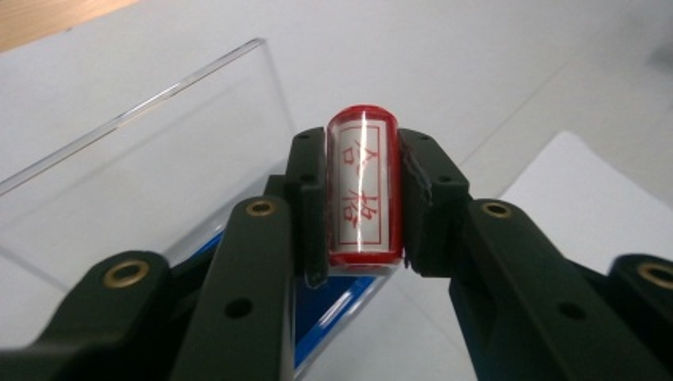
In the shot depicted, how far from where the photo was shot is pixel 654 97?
12.40 inches

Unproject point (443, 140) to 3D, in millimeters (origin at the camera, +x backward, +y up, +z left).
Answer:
(-266, 39, -82)

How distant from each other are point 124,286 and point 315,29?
29.8 cm

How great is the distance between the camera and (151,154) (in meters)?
0.233

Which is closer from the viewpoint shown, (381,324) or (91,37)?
(381,324)

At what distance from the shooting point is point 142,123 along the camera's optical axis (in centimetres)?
24.4

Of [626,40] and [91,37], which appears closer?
[91,37]

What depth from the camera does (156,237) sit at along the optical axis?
0.208 m

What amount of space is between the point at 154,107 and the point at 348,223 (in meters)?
0.218

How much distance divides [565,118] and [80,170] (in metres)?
0.371

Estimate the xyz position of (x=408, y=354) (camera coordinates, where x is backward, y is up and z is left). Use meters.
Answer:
(-0.193, -0.092, -0.041)

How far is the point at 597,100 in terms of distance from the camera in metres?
0.305

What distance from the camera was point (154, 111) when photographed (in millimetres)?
250

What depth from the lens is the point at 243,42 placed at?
29.2cm

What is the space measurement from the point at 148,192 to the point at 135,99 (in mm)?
81

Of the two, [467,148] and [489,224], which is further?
[467,148]

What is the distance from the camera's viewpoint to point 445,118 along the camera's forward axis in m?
0.276
